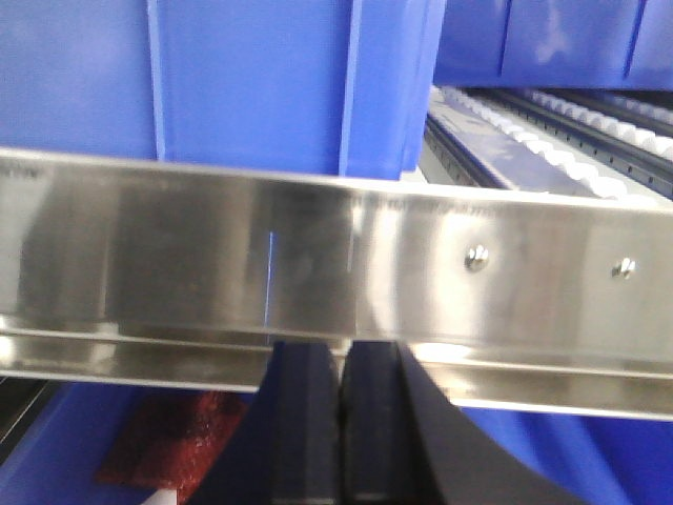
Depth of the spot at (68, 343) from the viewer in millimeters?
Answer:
217mm.
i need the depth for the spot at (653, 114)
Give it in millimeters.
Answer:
631mm.
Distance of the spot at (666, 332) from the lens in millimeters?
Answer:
217mm.
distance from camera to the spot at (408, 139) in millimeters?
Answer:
225mm.
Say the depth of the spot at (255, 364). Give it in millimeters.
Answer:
217mm.
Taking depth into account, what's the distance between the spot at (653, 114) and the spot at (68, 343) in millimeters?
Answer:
675mm.
